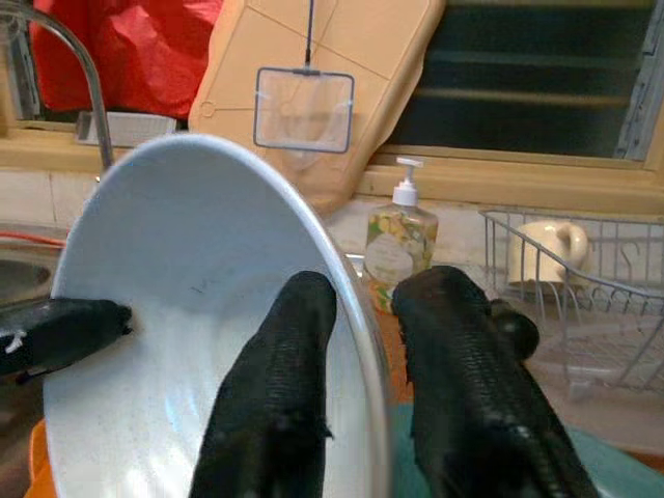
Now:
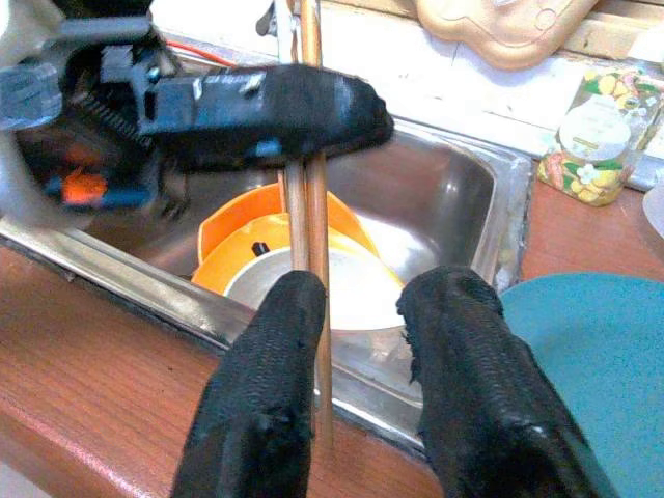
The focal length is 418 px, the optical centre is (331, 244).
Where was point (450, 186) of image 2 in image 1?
hidden
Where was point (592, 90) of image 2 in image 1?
[376, 230]
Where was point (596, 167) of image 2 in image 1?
hidden
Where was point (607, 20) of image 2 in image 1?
[380, 170]
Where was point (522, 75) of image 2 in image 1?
[332, 217]
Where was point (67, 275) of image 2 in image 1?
out of view
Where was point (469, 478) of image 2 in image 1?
on the gripper
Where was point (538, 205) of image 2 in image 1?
hidden
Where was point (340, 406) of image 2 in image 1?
out of view
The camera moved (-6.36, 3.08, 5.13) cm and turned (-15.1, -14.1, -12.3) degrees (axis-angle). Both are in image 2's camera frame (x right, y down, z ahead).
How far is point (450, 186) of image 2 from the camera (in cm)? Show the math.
Match in image 1: hidden, so can't triangulate
Estimated depth ~ 49.7 cm
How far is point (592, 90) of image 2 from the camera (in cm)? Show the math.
Match in image 1: (376, 230)
Lens distortion: small
Corrected for the turn = (376, 230) rotated by (15.1, 14.1, 12.3) degrees = (504, 135)
Shift in x = 504 - 592 = -88 px
Pixels from centre = 504 - 331 = 173 px
Depth = (focal length * move right - pixels from centre * move ahead) / shift = (418 * (-6.36) - 173 * 5.13) / (-88) = (-2658.48 - 887.49) / (-88) = -3545.97 / (-88) = 40.3 cm
